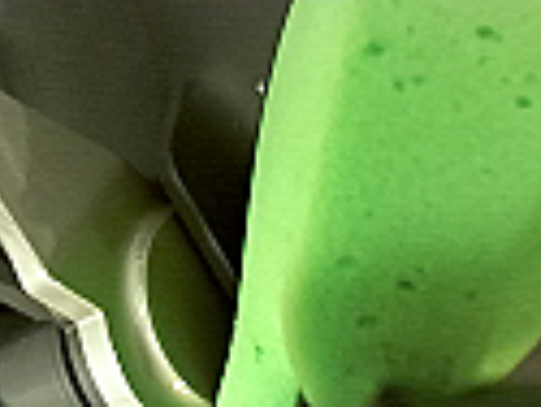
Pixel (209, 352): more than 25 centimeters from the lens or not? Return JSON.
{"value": false}
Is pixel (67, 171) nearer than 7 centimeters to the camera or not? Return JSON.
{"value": false}
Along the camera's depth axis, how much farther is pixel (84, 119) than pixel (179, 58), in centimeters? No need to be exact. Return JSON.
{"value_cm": 7}
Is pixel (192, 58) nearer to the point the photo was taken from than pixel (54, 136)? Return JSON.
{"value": false}
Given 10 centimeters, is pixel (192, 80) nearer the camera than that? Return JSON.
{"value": false}
